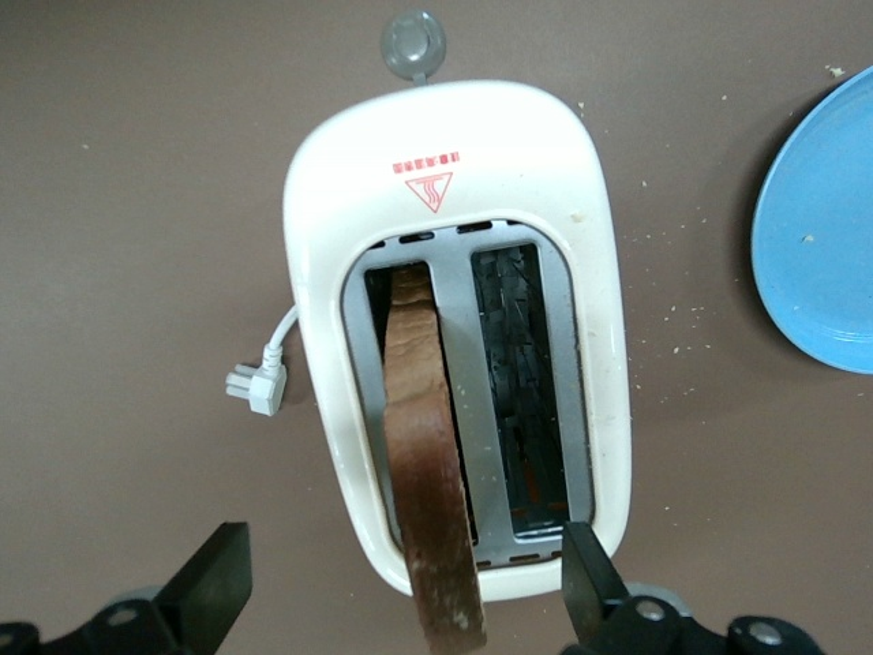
How much more must the gripper move forward for its fingers to be level with the white toaster @ (450, 152), in inches?
around 1.3 inches
Would you say the end effector should go up or down, in its camera view, to point directly at the blue plate @ (825, 232)?
up
Which way, and how far, should the hand shift sideways to be centered on the blue plate @ (825, 232), in inches?
right: 10.2 inches
If I want the jaws centered on the white toaster @ (450, 152) vertically in the wrist view, how far up or down do I go, in inches?
up: 4.9 inches
